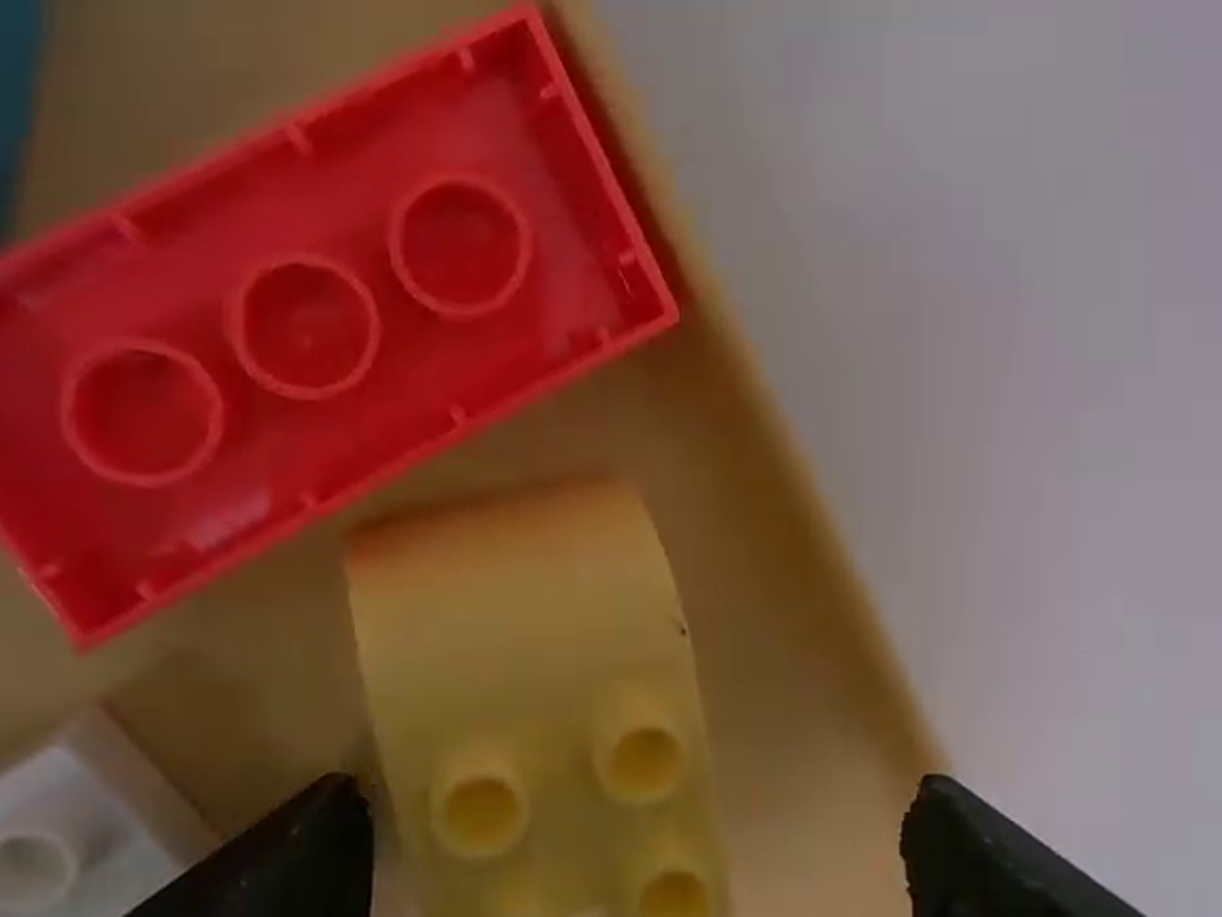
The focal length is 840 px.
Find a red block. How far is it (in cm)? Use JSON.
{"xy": [167, 383], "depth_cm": 7.8}
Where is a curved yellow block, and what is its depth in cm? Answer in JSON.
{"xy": [522, 640], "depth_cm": 8.2}
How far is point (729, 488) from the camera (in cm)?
10.1
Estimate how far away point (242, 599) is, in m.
0.091
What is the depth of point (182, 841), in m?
0.089
